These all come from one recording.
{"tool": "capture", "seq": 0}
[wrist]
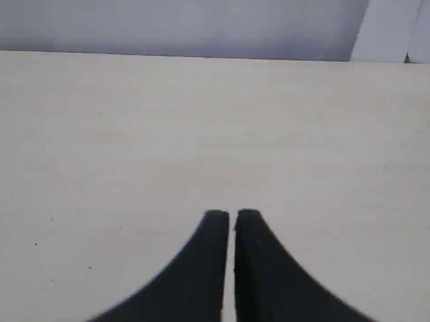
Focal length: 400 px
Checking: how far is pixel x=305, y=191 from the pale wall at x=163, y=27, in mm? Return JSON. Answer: {"estimate_mm": 423}
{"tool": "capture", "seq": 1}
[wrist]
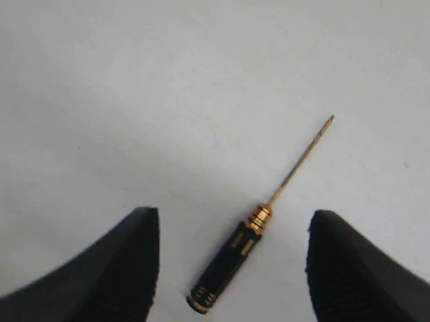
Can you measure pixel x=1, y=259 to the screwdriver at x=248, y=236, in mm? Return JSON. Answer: {"estimate_mm": 183}
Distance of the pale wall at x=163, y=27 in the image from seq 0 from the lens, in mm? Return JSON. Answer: {"estimate_mm": 685}
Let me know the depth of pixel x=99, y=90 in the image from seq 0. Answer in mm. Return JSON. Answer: {"estimate_mm": 564}
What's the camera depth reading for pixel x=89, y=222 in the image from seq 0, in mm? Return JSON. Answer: {"estimate_mm": 357}
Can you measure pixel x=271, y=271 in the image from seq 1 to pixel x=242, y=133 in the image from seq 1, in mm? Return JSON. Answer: {"estimate_mm": 103}
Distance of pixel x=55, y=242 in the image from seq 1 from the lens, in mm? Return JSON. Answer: {"estimate_mm": 302}
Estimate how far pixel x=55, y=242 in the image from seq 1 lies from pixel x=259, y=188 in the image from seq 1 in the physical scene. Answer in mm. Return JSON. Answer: {"estimate_mm": 155}
